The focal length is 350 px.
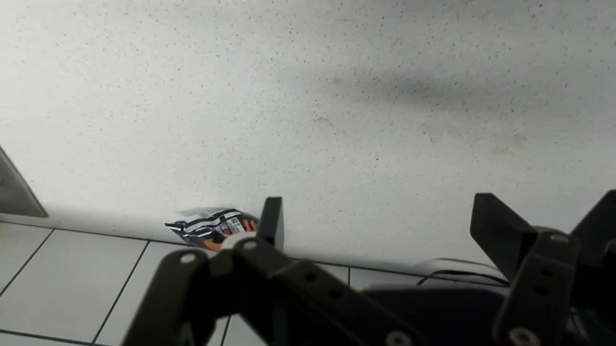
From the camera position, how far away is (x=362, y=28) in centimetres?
37.2

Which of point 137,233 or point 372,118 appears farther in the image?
point 137,233

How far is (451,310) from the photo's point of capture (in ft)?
0.293

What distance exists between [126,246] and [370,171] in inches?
19.87

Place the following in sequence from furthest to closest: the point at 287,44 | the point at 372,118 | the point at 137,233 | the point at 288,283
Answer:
the point at 137,233 → the point at 372,118 → the point at 287,44 → the point at 288,283

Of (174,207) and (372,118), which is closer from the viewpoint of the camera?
(372,118)

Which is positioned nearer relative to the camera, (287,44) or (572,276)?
(572,276)

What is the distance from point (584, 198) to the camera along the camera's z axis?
0.482m

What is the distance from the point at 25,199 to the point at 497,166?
803 millimetres

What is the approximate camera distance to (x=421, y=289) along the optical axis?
3.87 inches

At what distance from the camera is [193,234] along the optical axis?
0.585 metres

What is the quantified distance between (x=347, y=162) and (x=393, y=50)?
169mm

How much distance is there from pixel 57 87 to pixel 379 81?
0.433 meters

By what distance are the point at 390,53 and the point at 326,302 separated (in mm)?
352

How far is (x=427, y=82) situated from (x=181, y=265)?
36.7 centimetres

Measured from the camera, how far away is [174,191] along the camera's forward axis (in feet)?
1.950

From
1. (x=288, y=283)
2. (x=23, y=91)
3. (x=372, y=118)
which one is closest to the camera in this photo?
(x=288, y=283)

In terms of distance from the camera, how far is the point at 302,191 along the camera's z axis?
21.66 inches

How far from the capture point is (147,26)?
0.406 meters

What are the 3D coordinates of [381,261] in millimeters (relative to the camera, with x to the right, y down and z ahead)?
(132, 162, 652)

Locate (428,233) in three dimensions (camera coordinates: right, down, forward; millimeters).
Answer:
(193, 98, 578)

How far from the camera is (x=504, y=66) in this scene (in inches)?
14.87

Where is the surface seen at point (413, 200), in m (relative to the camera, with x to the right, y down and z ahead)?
(0.155, 0.041, 0.530)
